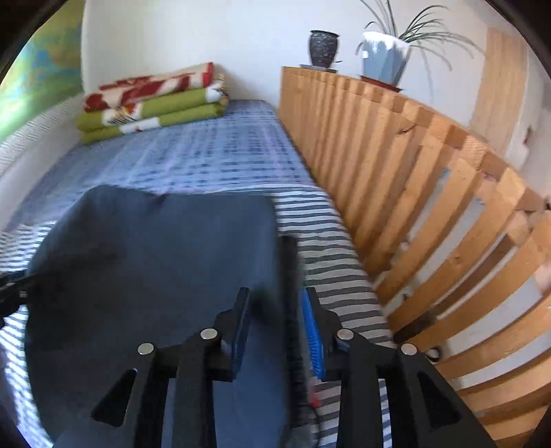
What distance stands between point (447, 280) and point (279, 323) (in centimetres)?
18.9

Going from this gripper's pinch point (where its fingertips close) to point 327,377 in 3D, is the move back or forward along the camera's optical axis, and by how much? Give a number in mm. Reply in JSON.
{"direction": "back", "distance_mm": 67}

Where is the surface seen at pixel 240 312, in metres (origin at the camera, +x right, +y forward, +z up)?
(-0.016, 0.090, -0.033)

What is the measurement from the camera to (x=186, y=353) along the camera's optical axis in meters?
0.06

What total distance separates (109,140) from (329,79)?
3.454ft

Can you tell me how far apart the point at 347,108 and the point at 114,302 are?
456mm

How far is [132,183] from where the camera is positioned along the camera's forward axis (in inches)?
18.56

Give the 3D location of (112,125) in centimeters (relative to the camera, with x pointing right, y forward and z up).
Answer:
(-80.3, 70.1, 55.8)

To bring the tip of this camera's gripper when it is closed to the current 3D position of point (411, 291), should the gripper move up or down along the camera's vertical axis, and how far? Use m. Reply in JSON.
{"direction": "down", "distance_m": 0.037}

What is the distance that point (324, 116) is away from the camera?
433 millimetres

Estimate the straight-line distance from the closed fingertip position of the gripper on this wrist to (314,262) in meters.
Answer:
0.21

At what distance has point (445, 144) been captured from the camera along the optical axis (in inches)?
6.03

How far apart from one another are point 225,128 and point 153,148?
0.960 ft

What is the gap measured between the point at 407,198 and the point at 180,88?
0.97 m

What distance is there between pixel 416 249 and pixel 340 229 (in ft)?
0.57

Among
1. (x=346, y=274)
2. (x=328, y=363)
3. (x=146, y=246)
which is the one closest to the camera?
(x=328, y=363)

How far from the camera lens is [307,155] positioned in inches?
23.35

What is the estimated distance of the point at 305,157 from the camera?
1.998ft

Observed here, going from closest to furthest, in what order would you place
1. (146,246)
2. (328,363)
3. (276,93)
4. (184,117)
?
1. (328,363)
2. (146,246)
3. (184,117)
4. (276,93)

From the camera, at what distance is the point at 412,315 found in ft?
0.75

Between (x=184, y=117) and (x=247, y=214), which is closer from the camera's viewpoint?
(x=247, y=214)

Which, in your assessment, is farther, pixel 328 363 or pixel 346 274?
pixel 346 274

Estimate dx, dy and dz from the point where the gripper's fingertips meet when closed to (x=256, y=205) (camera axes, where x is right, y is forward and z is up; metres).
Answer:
(-0.021, 0.086, 0.071)

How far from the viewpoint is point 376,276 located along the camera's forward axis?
0.32m

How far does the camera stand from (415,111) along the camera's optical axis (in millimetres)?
181

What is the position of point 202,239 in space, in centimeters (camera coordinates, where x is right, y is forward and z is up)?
(-7.0, 19.5, 0.0)

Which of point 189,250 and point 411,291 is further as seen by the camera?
point 411,291
